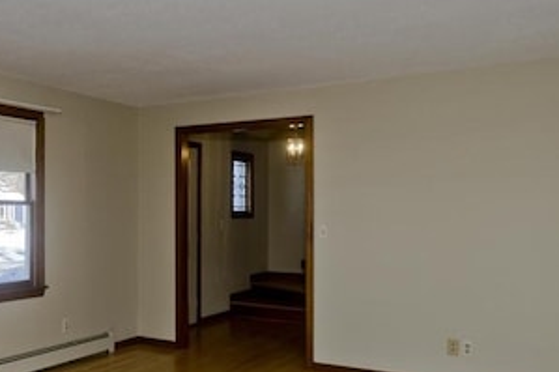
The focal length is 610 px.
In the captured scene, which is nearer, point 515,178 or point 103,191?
point 515,178

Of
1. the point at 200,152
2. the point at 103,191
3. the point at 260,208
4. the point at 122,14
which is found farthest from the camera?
the point at 260,208

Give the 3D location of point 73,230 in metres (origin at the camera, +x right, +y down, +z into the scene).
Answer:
(-1.90, 0.41, 5.42)

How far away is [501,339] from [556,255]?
72cm

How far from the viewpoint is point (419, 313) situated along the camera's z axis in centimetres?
515

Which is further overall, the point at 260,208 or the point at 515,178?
the point at 260,208

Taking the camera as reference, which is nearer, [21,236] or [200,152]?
[21,236]

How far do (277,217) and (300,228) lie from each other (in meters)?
0.40

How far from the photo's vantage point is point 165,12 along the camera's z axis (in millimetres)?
3393

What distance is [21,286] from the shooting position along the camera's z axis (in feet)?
15.8

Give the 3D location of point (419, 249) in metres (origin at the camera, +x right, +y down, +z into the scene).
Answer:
(1.08, 0.52, 5.18)

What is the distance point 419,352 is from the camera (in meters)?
5.14

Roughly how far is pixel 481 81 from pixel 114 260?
11.8 feet

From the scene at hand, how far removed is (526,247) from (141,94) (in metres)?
3.41

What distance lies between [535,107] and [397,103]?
3.21 feet

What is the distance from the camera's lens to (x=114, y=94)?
18.4 feet

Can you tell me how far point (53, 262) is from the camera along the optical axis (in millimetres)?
5165

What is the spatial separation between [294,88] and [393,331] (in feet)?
7.35

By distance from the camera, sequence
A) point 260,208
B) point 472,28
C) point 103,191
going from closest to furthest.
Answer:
1. point 472,28
2. point 103,191
3. point 260,208

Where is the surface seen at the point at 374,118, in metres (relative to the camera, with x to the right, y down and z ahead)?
(0.75, -0.55, 5.37)

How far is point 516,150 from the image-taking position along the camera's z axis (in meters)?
4.93

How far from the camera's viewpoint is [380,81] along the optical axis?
5.36 metres

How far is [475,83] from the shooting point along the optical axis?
200 inches
